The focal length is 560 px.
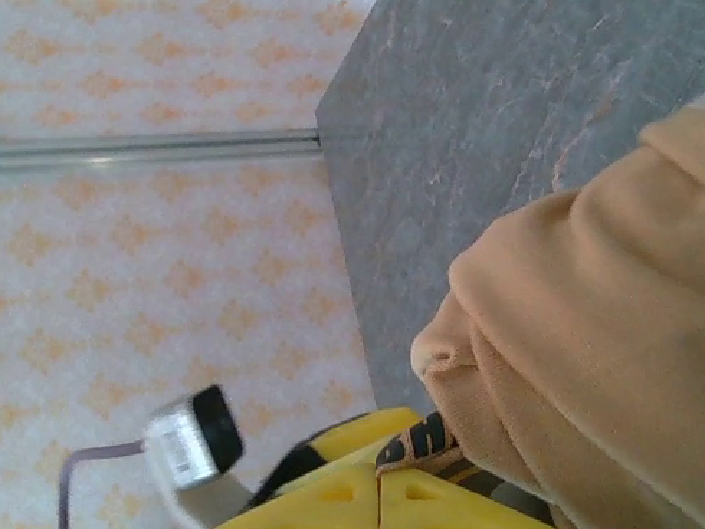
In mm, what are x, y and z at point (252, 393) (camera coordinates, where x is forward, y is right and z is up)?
(797, -141, -182)

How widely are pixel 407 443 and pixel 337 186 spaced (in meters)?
0.72

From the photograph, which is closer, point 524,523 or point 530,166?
point 524,523

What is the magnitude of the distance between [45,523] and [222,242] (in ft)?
1.38

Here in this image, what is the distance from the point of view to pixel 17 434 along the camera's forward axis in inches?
27.52

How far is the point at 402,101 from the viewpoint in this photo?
583 millimetres

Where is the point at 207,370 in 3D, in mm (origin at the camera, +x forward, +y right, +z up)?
(787, -200, -147)

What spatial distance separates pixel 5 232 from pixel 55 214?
0.06m

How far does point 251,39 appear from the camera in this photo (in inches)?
25.31

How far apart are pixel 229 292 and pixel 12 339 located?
0.28 m

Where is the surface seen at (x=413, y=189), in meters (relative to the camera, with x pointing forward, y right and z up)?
(0.585, 0.064, 0.078)

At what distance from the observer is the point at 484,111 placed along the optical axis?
455 millimetres

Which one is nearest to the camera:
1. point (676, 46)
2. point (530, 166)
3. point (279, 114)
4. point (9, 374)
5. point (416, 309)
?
point (676, 46)

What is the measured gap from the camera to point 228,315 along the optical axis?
0.81 meters

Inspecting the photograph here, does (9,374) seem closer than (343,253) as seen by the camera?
Yes

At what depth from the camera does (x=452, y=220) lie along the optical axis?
522 millimetres

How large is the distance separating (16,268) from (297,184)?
1.316 feet

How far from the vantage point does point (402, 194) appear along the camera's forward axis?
0.61 meters

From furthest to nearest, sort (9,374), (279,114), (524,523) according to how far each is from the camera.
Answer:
(279,114), (9,374), (524,523)

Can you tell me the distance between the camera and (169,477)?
0.26 m

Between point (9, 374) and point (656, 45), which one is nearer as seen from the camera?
point (656, 45)

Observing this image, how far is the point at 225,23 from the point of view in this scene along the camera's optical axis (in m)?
0.61

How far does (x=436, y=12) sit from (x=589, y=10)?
0.19 metres
